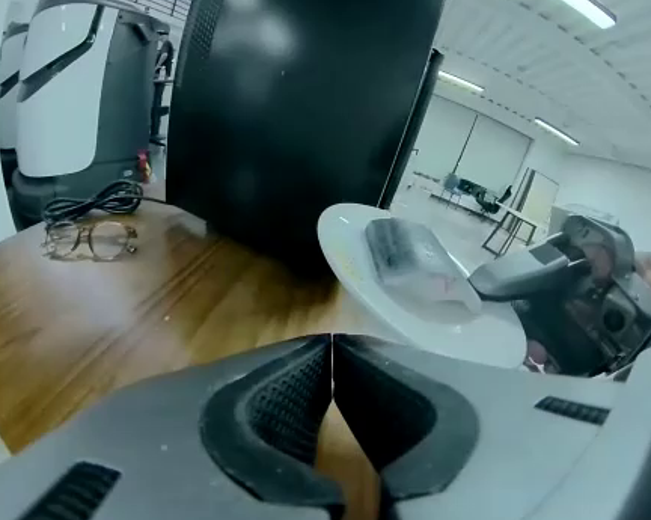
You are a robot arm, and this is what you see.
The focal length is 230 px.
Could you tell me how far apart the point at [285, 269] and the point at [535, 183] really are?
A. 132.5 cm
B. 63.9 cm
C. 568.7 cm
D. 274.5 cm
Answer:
C
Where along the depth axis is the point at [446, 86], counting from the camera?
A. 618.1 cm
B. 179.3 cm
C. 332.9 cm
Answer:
C
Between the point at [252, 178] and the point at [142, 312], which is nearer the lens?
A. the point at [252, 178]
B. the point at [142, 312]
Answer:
B
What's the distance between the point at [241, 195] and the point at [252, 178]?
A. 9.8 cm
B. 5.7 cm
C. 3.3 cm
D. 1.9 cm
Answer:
C
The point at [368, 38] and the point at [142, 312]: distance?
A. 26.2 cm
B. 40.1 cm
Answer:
B
